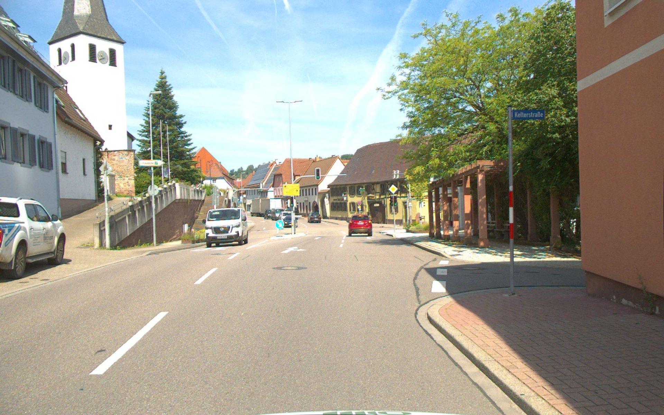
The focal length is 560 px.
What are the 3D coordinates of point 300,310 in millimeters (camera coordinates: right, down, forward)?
(-535, 1470, 8138)

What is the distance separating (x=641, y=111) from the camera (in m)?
6.93

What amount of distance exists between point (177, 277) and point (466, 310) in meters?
6.87

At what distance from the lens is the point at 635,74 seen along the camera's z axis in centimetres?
698

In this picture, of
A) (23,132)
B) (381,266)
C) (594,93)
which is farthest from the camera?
(23,132)

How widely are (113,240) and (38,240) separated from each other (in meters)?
9.21

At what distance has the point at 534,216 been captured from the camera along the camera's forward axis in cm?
2189

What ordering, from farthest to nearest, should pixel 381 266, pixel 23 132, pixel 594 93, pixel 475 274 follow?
1. pixel 23 132
2. pixel 381 266
3. pixel 475 274
4. pixel 594 93

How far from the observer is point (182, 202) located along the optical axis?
49.6 m

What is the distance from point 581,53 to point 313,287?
597 cm

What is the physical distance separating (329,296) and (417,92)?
741 inches

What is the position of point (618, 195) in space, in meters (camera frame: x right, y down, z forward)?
(3.82, -0.11, 7.59)

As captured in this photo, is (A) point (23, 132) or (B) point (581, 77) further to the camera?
(A) point (23, 132)

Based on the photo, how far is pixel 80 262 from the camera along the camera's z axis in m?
16.9

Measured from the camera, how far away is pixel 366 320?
739 centimetres

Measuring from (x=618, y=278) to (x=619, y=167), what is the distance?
4.72 feet

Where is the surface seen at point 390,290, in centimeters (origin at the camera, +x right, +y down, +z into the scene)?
(94, 145, 988)

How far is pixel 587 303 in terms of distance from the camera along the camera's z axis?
298 inches

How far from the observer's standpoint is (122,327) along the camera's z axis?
6.96m

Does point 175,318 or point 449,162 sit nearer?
point 175,318

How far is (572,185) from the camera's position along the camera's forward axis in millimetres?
9286

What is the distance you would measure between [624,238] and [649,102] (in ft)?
5.80

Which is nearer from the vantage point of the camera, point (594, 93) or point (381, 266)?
point (594, 93)
